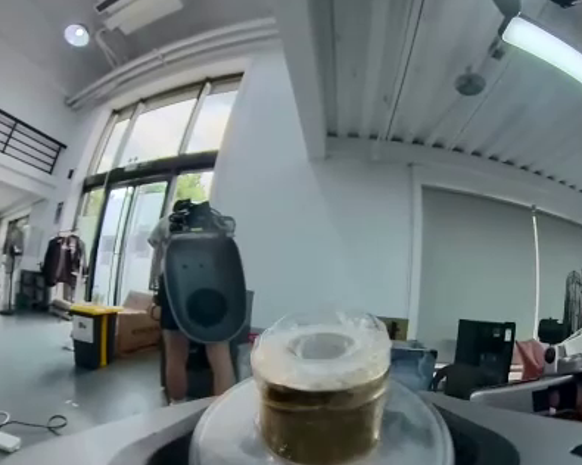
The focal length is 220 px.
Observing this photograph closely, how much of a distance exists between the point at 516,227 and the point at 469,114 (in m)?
1.497

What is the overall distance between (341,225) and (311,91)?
1.240 m

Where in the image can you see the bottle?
[321, 393]

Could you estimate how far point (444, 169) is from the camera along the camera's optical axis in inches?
88.30

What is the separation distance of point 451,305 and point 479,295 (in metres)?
0.376

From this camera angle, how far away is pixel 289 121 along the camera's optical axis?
2804 millimetres

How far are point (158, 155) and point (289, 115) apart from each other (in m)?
2.397

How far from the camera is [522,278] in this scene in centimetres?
177.1

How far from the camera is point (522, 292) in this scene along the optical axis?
1.726 m

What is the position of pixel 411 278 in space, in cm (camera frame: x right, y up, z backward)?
(117.6, -41.8, -194.8)

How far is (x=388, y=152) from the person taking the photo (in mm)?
2328

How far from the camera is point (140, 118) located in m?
4.246

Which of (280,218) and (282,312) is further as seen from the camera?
(280,218)

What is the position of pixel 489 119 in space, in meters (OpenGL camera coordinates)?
(1.820, 1.200, -1.631)

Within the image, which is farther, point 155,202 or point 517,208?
point 155,202

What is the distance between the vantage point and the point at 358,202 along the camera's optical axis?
2.298 metres

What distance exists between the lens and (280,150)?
8.821 ft
